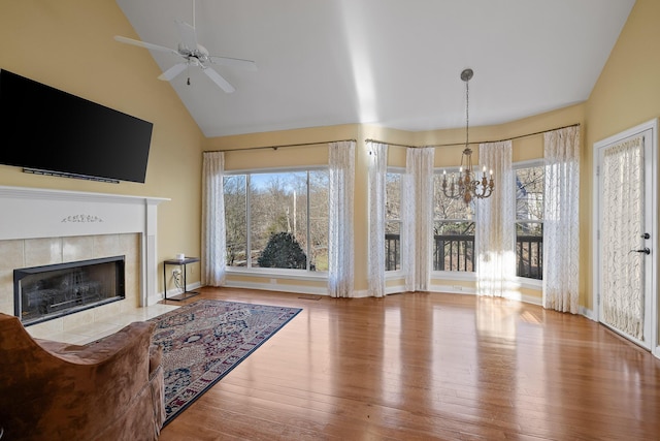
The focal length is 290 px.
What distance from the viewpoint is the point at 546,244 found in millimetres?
4168

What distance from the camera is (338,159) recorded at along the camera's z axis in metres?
4.77

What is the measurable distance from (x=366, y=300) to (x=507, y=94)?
358cm

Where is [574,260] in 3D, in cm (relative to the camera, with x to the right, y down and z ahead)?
(330, 54, 392)

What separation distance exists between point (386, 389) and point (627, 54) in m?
4.27

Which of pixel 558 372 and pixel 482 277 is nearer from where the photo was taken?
pixel 558 372

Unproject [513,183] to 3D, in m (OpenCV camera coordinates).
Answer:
(2.92, -0.59, 4.64)

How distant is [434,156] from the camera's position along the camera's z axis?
502cm

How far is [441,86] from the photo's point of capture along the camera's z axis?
4.05 m

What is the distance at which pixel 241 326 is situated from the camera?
348 cm

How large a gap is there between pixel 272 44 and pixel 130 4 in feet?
6.45

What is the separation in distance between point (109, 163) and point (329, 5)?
3.32 meters

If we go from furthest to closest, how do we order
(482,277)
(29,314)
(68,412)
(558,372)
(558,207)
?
(482,277)
(558,207)
(29,314)
(558,372)
(68,412)

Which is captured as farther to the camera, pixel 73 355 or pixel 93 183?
pixel 93 183

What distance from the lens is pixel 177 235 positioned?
5000mm

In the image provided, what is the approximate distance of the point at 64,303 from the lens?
347 centimetres

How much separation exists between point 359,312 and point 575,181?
342 centimetres

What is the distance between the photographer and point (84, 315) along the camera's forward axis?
3.55m

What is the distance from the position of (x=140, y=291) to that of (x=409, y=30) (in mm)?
5037

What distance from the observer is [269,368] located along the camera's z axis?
101 inches

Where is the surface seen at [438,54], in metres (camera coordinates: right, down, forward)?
(1.37, -2.09, 3.67)

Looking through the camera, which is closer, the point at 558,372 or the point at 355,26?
the point at 558,372

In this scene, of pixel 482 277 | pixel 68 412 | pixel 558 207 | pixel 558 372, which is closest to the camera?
pixel 68 412
